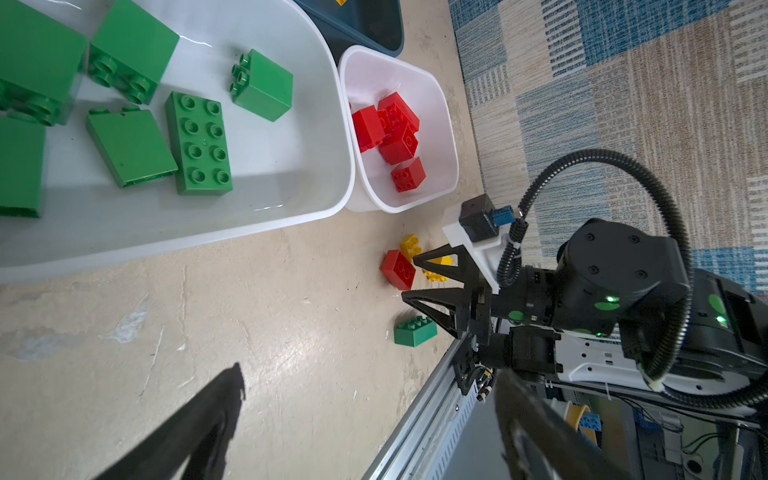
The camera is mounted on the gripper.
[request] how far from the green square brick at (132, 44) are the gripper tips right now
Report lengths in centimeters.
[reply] Approximately 21.9 cm.
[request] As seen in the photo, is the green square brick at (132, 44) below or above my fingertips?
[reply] Above.
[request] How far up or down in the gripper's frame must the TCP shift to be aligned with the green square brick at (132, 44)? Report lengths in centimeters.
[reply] 11.0 cm up.
